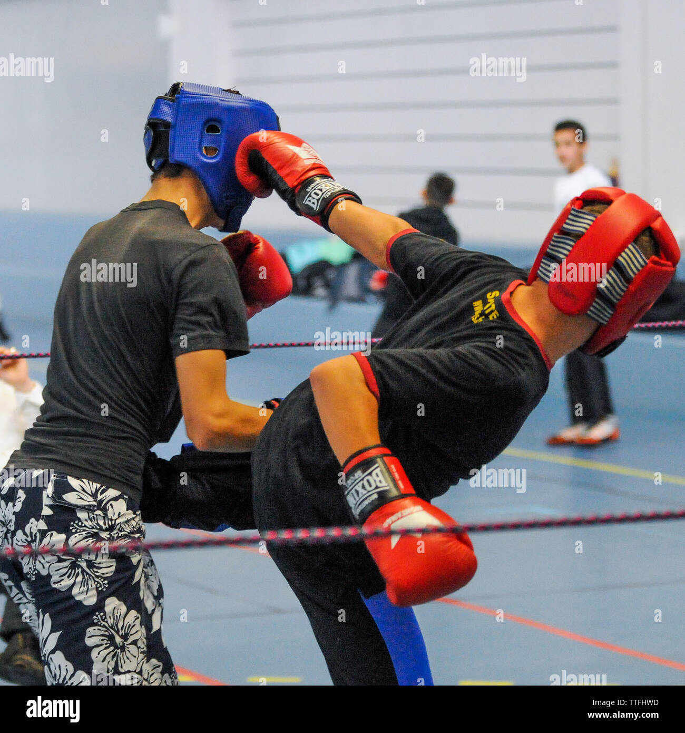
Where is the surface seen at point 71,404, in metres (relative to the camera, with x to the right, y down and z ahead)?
(-0.57, 0.08, 2.23)

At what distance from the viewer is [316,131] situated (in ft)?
45.2

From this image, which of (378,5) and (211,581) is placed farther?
(378,5)

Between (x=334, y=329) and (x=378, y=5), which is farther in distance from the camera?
(x=378, y=5)

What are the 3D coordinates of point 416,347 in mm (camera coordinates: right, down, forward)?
(154, -39, 2209)

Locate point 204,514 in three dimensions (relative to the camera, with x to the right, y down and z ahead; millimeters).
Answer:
(-331, 355, 2541)

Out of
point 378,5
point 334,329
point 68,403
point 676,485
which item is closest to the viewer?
point 68,403

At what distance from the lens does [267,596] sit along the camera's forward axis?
4.61 meters

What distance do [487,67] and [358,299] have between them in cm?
326

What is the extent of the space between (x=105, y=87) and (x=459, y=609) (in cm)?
1340

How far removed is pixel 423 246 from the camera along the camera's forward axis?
2.37 m

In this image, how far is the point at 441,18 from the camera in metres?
12.1

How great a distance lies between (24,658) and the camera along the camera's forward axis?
3645 mm

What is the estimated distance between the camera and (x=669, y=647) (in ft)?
13.0

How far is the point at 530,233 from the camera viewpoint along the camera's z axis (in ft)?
37.7

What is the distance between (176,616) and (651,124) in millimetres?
7452

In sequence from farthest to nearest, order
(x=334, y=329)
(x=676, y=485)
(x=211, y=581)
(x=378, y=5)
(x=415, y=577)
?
(x=378, y=5) > (x=334, y=329) > (x=676, y=485) > (x=211, y=581) > (x=415, y=577)

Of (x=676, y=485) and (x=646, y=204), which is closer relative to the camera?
(x=646, y=204)

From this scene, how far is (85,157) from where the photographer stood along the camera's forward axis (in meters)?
16.6

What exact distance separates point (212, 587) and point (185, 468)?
2.35 meters

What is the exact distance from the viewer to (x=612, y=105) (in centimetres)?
1063

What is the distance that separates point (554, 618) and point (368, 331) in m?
5.78
